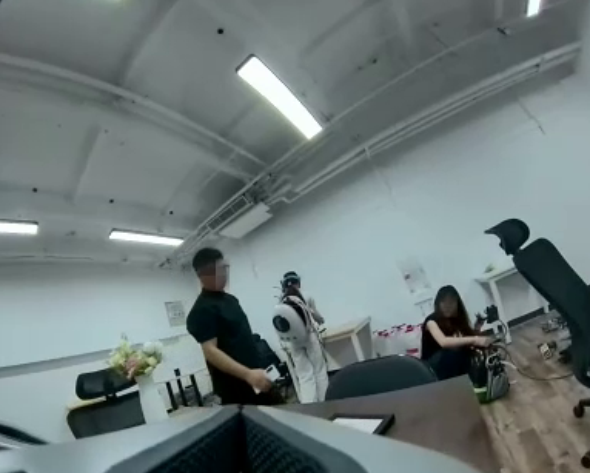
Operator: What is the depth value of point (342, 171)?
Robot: around 3553 mm
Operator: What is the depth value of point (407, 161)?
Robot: around 3129 mm
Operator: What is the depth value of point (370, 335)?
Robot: around 2882 mm
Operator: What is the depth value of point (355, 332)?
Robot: around 2308 mm
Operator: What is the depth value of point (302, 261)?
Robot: around 3616 mm
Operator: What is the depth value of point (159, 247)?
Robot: around 3939 mm
